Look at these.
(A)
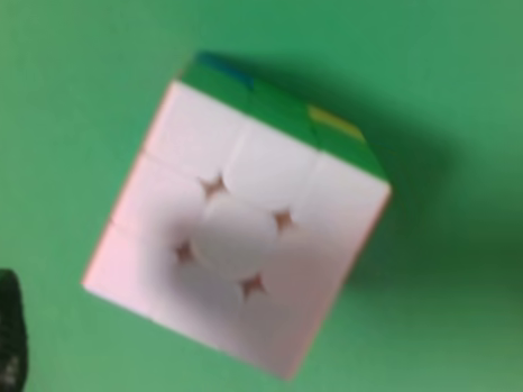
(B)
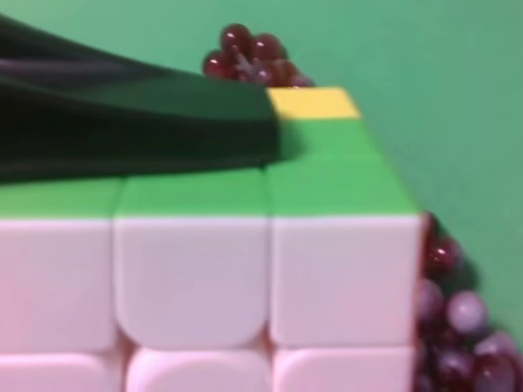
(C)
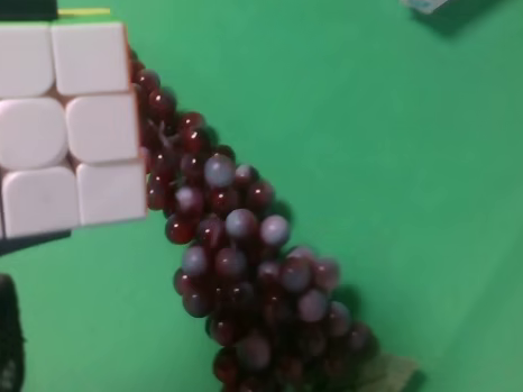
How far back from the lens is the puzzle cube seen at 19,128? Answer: 0.174 m
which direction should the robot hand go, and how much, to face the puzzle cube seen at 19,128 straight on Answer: left by 0.064 m, up by 0.007 m
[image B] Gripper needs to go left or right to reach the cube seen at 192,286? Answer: left
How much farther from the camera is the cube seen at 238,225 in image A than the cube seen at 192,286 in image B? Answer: 0.072 m
